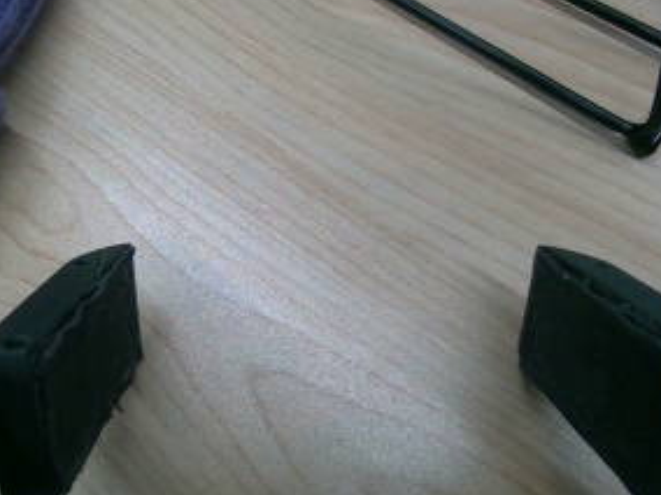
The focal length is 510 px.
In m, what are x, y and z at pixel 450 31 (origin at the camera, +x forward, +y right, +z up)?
(0.139, 0.032, 0.059)

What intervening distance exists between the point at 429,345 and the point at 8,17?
0.12m

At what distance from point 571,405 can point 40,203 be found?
0.11 metres

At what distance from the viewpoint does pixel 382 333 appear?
105 mm

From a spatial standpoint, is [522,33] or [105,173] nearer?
[105,173]

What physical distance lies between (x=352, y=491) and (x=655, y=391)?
52 mm

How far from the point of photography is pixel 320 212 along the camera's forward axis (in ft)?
0.38

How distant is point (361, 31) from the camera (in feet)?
0.46

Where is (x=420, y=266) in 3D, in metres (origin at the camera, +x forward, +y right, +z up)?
(0.111, 0.019, -0.004)

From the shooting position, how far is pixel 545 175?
12.3 cm

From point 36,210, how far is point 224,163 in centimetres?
4.5

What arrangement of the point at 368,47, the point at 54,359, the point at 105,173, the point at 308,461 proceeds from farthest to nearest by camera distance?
the point at 368,47 → the point at 105,173 → the point at 308,461 → the point at 54,359

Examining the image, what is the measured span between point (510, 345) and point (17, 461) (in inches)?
3.47

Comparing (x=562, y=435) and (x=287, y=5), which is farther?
(x=287, y=5)

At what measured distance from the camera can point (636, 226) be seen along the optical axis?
4.68 inches

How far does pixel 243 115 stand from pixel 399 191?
0.04m

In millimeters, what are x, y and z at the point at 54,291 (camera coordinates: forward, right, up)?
(69, -39, -6)

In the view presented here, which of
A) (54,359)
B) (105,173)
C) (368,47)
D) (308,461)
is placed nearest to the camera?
(54,359)

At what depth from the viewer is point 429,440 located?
0.317 ft

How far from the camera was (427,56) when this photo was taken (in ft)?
0.45

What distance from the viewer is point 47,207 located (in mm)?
111

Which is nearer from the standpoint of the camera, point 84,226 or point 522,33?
point 84,226

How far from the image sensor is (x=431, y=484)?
93 millimetres
